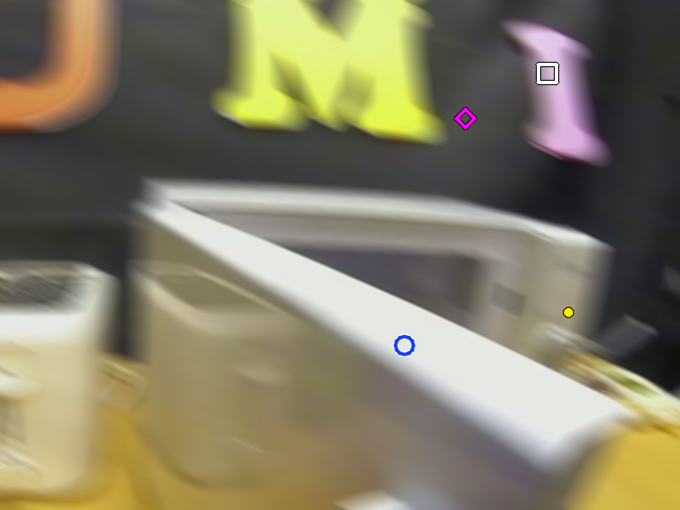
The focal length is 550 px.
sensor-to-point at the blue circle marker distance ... 13 centimetres.
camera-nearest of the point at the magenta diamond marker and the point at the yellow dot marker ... The point at the yellow dot marker.
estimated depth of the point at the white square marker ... 93 centimetres.
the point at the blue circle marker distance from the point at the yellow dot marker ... 40 centimetres.
